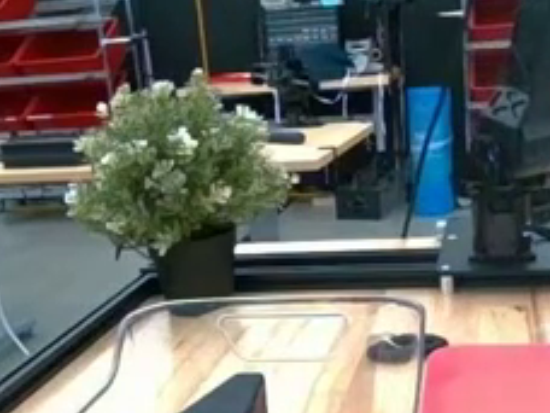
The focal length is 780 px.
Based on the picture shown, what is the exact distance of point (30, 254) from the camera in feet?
14.100

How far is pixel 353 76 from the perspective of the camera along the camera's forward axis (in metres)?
3.976

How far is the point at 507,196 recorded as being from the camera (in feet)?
2.409

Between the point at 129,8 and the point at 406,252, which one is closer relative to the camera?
the point at 406,252

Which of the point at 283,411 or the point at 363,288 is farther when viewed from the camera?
the point at 363,288

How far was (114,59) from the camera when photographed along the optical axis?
15.950ft

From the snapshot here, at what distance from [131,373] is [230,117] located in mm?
253

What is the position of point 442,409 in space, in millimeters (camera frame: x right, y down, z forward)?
(101, 122, 455)

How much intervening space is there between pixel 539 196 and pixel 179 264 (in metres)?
0.374

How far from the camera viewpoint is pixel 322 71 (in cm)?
404.7

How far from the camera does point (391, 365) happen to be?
1.968 ft

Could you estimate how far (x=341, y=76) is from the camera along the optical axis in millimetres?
4073

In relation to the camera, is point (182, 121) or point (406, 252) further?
point (406, 252)

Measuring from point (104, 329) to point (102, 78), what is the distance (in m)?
4.190

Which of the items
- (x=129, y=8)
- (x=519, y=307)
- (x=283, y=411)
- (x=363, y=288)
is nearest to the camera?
(x=283, y=411)

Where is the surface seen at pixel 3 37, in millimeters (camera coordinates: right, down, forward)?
(-1598, -990, 4925)

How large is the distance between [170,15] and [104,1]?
14.95 inches

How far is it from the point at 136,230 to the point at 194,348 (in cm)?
11.6

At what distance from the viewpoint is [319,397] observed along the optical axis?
0.563 m

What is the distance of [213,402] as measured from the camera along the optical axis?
93 mm

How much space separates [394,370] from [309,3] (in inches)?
162.26

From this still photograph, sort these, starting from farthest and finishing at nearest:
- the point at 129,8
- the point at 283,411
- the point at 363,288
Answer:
the point at 129,8, the point at 363,288, the point at 283,411

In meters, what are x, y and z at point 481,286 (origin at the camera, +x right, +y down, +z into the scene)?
(0.204, 0.079, 0.752)
